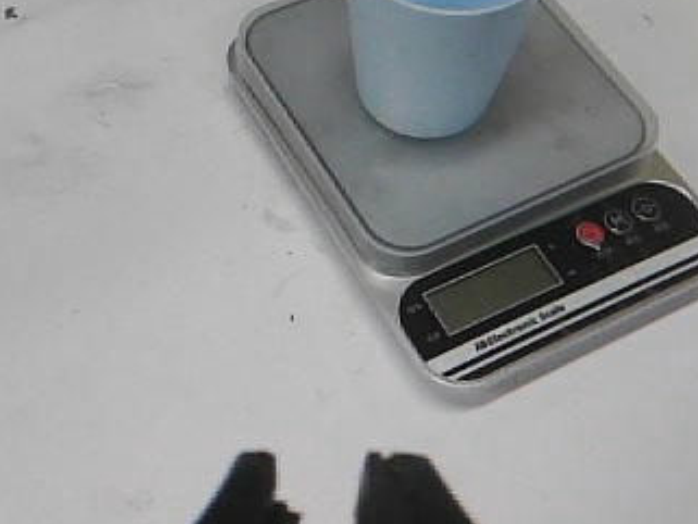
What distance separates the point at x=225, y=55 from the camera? Close to 51.2 centimeters.
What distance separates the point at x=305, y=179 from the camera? Close to 44.9 centimeters.
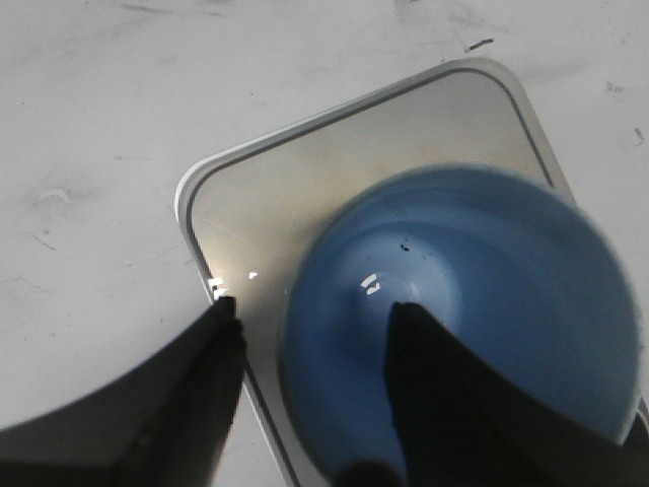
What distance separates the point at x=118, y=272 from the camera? Close to 21.4 centimeters.
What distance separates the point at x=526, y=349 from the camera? Close to 13.5 centimeters.
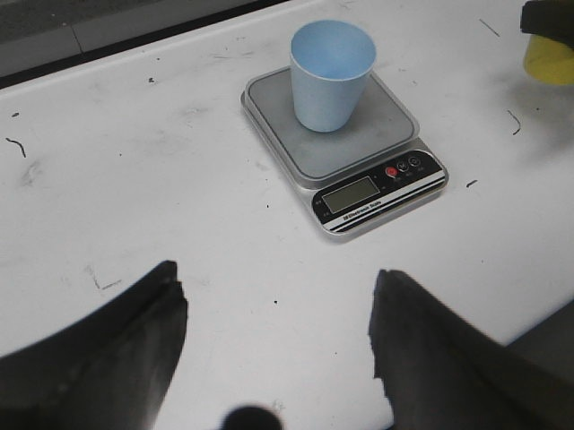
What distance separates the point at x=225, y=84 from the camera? Close to 51.8 centimeters.
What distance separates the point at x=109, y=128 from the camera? Close to 47.6 centimeters.
